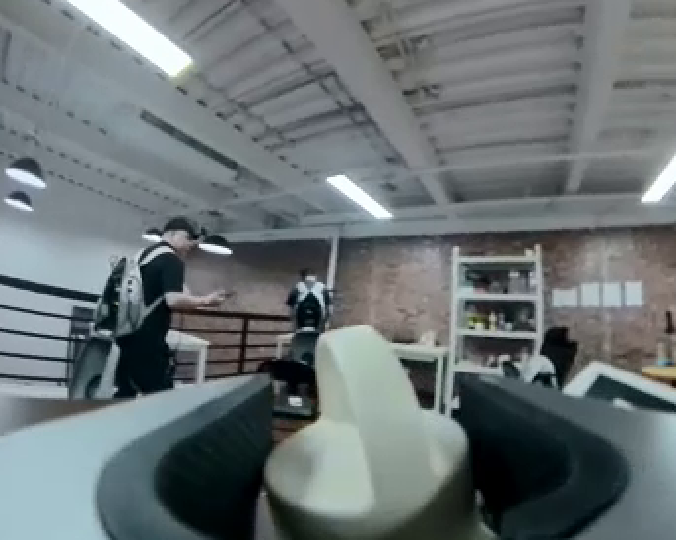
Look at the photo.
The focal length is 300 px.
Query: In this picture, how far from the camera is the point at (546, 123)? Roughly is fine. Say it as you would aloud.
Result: two hundred twelve centimetres
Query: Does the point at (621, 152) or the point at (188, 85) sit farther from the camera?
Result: the point at (188, 85)
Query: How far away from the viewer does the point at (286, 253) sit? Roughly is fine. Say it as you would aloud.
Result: five hundred fourteen centimetres
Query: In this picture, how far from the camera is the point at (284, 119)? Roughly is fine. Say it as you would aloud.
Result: two hundred sixty-nine centimetres
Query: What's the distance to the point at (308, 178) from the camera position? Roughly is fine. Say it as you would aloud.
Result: three hundred ninety-four centimetres
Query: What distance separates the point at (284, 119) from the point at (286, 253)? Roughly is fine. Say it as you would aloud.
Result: two hundred seventy-five centimetres
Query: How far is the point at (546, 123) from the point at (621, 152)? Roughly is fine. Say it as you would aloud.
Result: seventy-two centimetres
